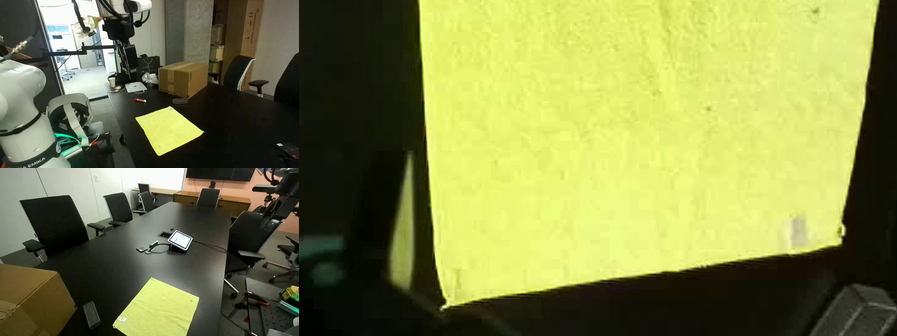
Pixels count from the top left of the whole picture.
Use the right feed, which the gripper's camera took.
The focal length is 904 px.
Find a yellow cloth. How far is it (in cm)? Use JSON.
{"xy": [642, 101], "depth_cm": 69.8}
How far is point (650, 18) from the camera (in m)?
0.66
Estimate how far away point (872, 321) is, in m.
0.86
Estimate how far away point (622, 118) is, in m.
0.70
